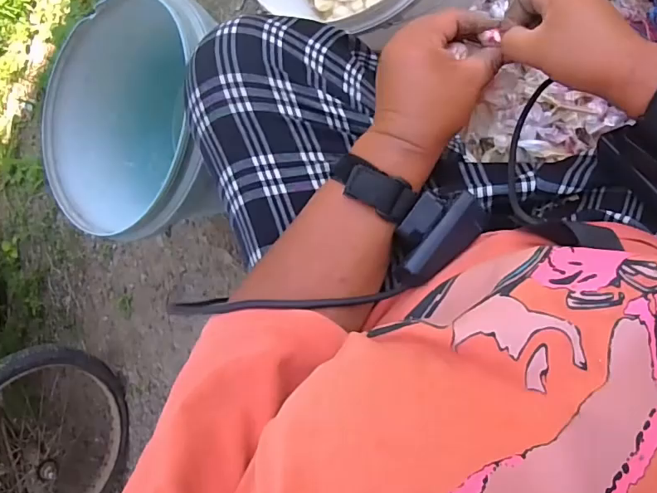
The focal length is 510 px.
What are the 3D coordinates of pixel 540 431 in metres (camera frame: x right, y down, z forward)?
(0.084, 0.076, 0.185)

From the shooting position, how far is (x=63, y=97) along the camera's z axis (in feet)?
2.047

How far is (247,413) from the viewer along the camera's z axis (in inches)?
9.91

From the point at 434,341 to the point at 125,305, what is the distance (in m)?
1.000

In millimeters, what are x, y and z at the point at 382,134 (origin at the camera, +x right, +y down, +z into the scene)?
(34, -73, 328)

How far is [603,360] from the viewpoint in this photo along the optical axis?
18.6 cm

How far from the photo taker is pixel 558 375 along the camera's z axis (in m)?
0.195

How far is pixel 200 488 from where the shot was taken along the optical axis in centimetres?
21.0

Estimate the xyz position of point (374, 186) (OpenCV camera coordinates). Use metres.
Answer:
(0.028, -0.037, 0.314)

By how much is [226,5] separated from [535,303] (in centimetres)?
88.1

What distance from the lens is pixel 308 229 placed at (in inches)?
13.14

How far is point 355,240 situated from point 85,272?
1040mm

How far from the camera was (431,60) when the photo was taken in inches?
12.08

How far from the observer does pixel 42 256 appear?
124.8 centimetres

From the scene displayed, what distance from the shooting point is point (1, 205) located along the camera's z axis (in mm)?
1314
